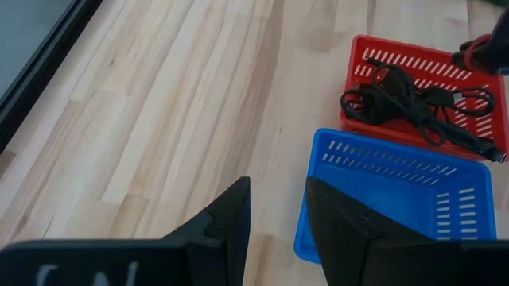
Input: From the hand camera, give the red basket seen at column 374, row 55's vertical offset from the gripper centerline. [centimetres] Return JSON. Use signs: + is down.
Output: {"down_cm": -5.3}
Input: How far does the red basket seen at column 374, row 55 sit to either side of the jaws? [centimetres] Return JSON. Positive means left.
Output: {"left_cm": -12.1}
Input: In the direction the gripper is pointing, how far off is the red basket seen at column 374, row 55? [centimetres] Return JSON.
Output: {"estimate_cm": 20.9}
